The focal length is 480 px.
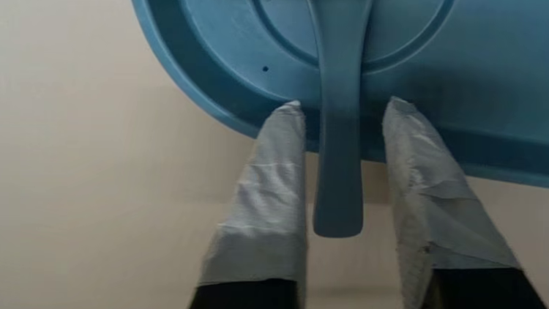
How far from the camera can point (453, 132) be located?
18.8 centimetres

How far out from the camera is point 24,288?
11.38 inches

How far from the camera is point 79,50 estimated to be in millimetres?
221

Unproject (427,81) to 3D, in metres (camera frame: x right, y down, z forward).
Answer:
(0.061, -0.029, 0.186)

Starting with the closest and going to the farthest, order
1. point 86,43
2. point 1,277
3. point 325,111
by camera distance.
point 325,111, point 86,43, point 1,277

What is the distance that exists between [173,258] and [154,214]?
1.14 inches

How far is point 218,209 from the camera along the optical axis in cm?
25.2

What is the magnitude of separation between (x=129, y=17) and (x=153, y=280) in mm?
147

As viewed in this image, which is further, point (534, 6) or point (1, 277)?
point (1, 277)

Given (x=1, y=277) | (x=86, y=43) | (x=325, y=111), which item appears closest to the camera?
(x=325, y=111)

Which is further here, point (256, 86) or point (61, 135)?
point (61, 135)

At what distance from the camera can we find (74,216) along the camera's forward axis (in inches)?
10.33

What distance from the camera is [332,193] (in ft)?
0.550

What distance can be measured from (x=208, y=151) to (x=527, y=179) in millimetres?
143

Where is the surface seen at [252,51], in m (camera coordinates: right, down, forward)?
(-0.008, -0.039, 0.182)

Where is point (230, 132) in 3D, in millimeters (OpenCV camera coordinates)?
(-20, -11, 232)

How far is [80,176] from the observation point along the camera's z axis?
25.0 centimetres

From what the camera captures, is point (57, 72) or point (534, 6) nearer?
point (534, 6)

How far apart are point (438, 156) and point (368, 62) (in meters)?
0.080

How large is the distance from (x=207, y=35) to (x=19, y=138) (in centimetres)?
12.7

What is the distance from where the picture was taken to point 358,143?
0.165m

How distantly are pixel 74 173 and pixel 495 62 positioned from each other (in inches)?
8.10

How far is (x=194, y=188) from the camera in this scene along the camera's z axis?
0.248 metres
